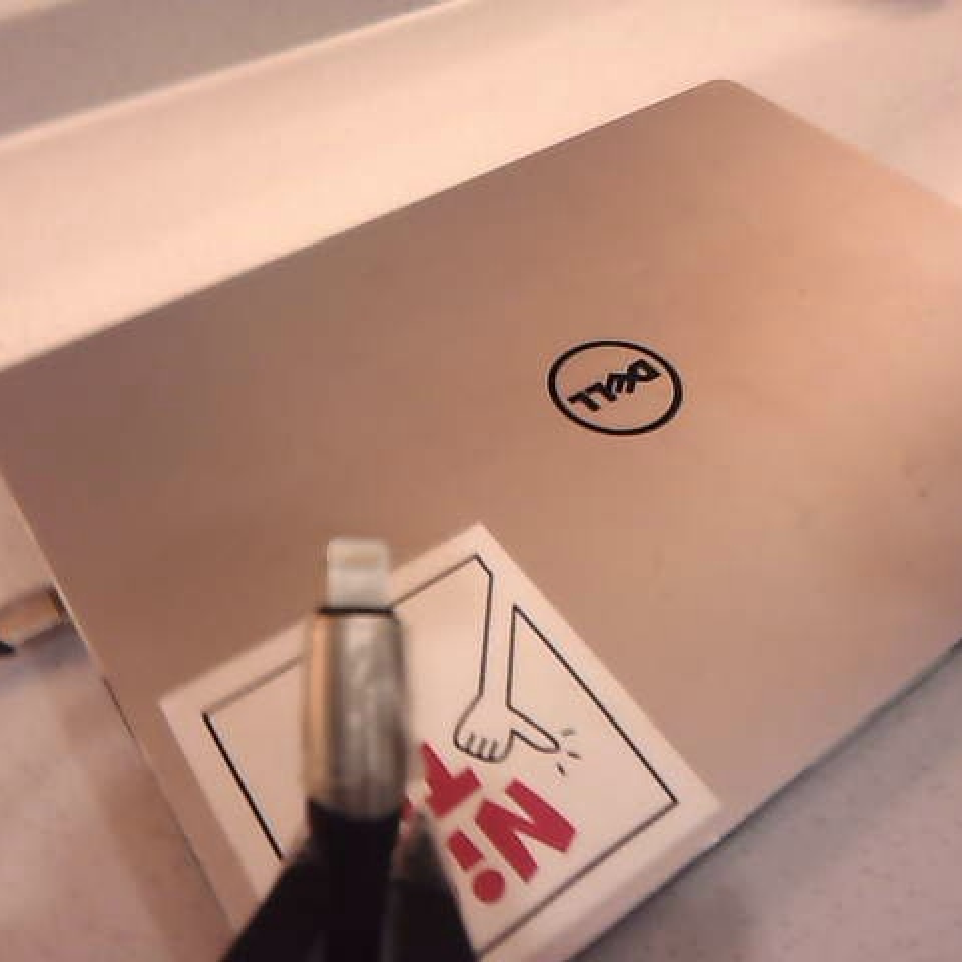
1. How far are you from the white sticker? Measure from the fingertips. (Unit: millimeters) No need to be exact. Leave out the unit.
109
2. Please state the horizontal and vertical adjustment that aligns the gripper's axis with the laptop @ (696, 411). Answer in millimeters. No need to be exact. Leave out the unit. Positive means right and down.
[+77, +31]
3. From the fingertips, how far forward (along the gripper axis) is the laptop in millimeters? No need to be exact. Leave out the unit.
179
